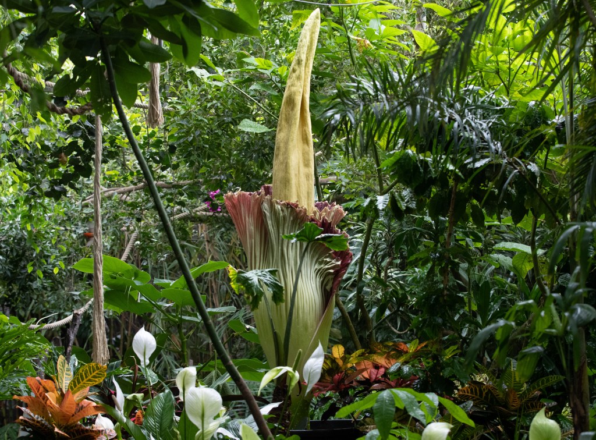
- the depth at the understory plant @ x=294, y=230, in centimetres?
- About 369 centimetres.
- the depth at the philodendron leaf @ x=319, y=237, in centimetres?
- About 349 centimetres.
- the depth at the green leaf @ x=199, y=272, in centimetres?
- About 406 centimetres.
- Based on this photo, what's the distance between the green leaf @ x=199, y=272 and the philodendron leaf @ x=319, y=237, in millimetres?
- About 821 millimetres.
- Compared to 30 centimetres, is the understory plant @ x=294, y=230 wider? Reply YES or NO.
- YES.
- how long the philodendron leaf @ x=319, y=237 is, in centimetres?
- About 28 centimetres.
